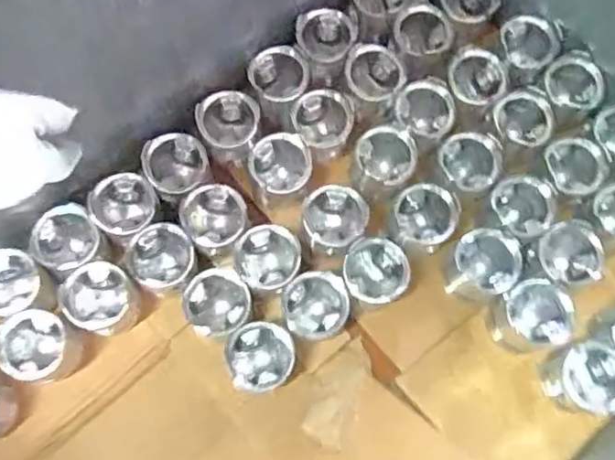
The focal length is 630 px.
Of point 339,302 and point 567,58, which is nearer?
point 339,302

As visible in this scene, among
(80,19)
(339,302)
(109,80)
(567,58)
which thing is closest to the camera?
(80,19)

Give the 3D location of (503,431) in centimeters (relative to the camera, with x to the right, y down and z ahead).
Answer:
(25.8, 26.5, 84.1)

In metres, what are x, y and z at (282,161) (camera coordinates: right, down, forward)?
(-0.034, -0.093, 0.857)

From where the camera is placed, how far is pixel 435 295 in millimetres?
891

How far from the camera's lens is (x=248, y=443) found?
83.1cm

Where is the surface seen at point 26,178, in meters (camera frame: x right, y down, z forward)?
(-0.212, -0.039, 0.469)

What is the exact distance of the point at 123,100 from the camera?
29.38 inches

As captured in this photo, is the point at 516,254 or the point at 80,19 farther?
the point at 516,254

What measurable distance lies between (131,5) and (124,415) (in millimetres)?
519

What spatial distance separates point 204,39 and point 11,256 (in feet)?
1.199

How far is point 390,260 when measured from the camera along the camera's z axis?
2.716ft

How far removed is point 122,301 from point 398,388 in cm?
38.8

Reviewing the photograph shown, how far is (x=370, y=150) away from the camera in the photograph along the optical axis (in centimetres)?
87.1

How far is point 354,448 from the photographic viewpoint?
0.818 m

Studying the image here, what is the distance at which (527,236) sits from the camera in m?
0.847

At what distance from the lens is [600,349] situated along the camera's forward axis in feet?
2.681

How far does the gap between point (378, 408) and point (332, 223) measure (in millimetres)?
258

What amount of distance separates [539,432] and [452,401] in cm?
11.8

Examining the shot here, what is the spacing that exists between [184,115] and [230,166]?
0.100 meters

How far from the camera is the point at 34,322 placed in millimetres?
774

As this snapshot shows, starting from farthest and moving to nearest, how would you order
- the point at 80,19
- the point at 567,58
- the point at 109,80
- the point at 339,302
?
1. the point at 567,58
2. the point at 339,302
3. the point at 109,80
4. the point at 80,19
